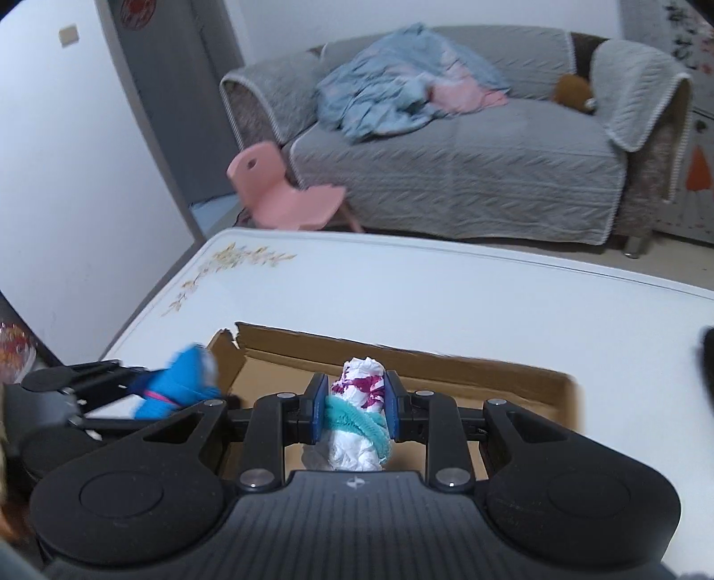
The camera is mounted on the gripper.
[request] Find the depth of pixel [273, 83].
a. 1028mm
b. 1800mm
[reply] a. 1028mm
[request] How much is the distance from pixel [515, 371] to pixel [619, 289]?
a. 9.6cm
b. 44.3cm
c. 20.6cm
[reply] c. 20.6cm
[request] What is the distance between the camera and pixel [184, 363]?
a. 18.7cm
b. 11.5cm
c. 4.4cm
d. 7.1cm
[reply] a. 18.7cm
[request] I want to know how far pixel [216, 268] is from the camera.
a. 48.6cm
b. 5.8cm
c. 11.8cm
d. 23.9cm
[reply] a. 48.6cm
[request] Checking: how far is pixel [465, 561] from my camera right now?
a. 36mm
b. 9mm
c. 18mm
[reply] a. 36mm
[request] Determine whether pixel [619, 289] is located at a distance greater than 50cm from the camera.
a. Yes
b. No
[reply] b. No
